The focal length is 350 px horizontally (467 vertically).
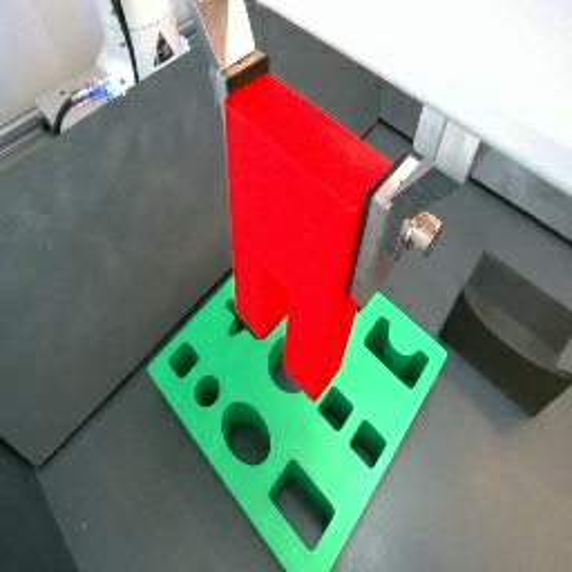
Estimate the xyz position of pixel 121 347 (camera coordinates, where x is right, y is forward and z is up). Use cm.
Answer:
(-18.8, 41.5, -5.3)

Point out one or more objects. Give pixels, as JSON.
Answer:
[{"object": "green board", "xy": [184, 367]}]

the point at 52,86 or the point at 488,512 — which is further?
the point at 52,86

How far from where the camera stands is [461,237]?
20.36 inches

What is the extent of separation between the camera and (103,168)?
395 mm

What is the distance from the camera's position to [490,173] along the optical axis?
554 mm

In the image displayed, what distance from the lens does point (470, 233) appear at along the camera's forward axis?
0.52 m

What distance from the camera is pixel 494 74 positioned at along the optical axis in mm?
63

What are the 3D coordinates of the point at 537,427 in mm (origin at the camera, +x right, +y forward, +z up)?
(289, 388, -117)

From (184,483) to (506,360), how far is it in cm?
36.5

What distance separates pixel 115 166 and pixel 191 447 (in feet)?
0.84

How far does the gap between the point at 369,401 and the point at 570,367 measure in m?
0.26

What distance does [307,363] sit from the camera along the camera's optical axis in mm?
178

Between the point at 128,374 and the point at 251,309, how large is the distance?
288 mm

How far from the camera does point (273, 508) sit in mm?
311

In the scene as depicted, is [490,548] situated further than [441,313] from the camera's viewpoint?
No

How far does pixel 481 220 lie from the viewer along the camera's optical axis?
1.748ft

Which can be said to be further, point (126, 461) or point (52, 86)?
point (52, 86)
